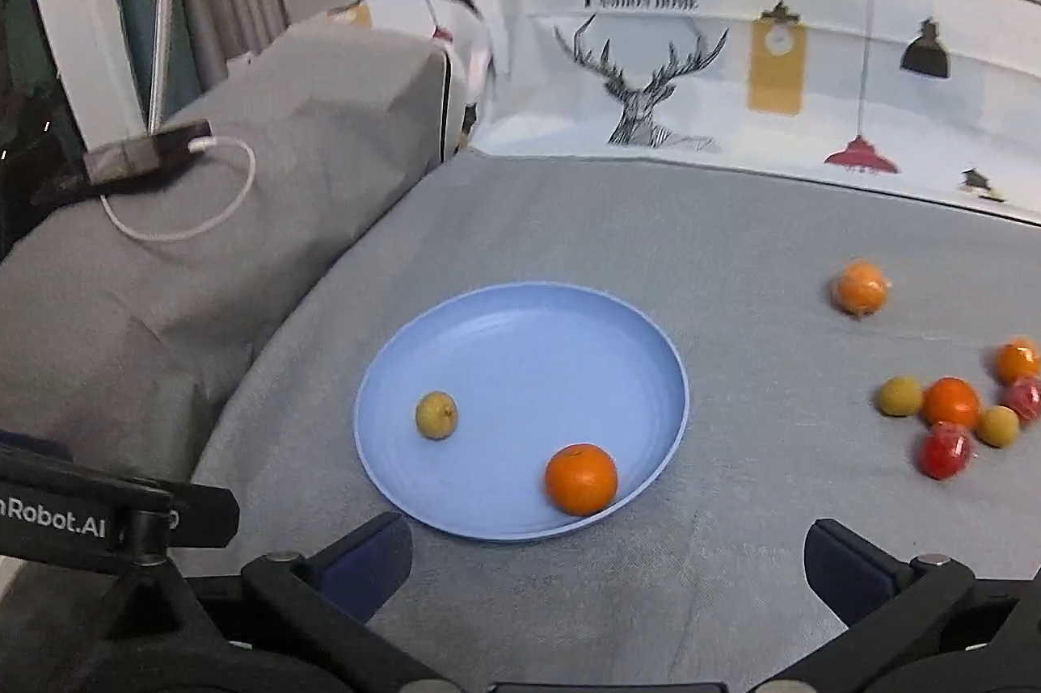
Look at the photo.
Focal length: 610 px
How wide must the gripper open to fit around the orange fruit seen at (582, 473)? 3.8 centimeters.
